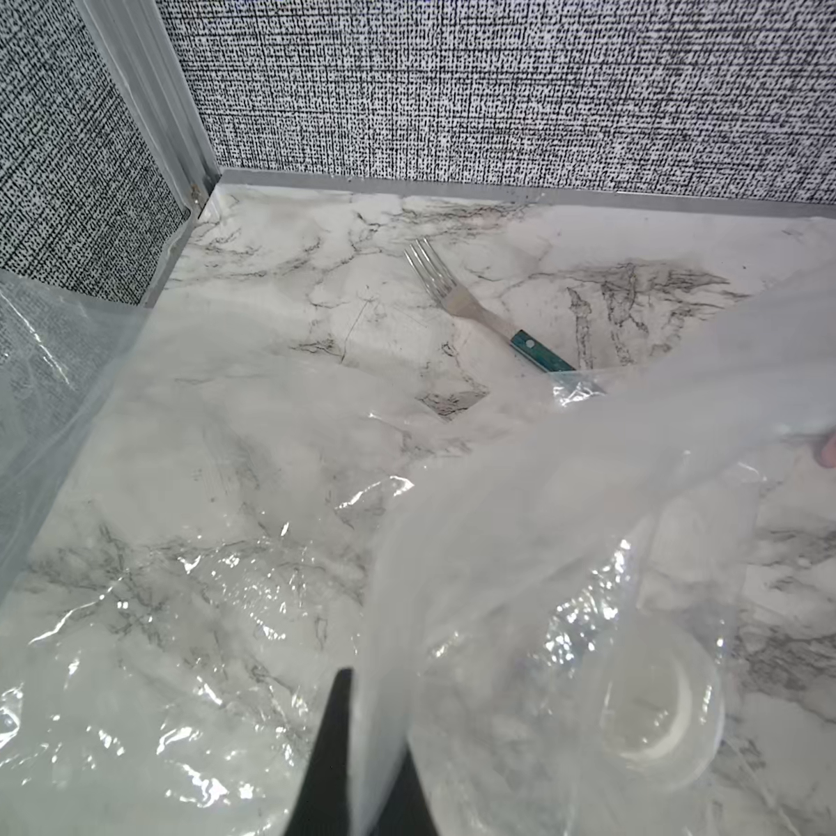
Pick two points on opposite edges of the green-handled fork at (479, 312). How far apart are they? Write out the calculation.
Real size ≈ 14.3 cm
Edges: (407, 249), (547, 371)
Size in pixels = √((547 − 407)² + (371 − 249)²) = 186 px
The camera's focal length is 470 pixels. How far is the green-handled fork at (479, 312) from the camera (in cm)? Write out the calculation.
Depth = focal length × real size / size in pixels = 470 × 14.3 / 186 = 36.1 cm
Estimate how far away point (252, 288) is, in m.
0.375
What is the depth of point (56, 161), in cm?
35.0
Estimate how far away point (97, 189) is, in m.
0.386
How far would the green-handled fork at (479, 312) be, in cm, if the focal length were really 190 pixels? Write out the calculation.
Depth = focal length × real size / size in pixels = 190 × 14.3 / 186 = 14.6 cm
